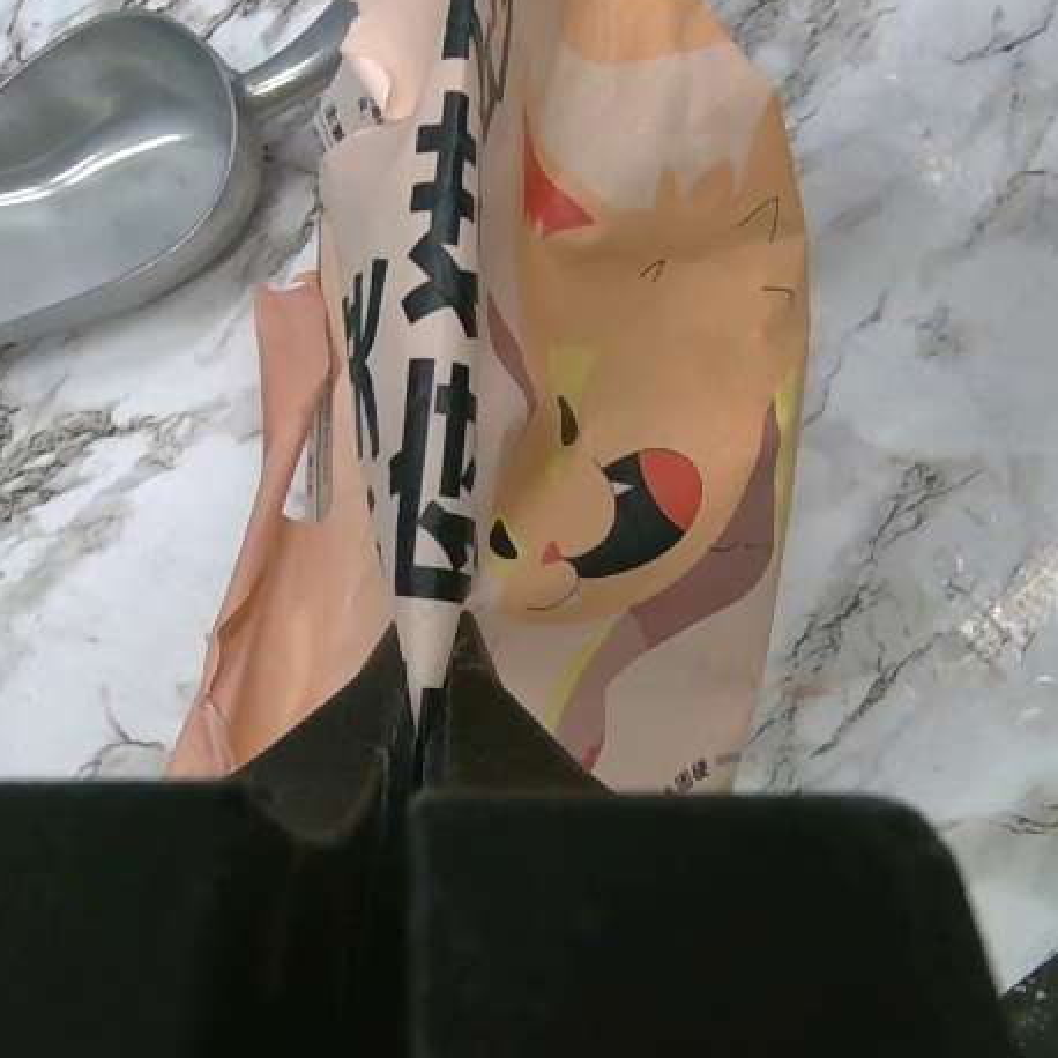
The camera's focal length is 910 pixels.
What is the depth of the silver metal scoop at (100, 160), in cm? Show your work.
True size ≈ 8.2 cm
Opposite edges: (26, 62), (189, 278)
Size in the image = √((189 - 26)² + (278 - 62)²) = 271 px
Distance from the camera = focal length · true size / size in the image = 910 · 8.2 / 271 = 27.5 cm
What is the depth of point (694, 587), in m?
0.174
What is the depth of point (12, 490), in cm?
30.0
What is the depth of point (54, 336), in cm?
30.3
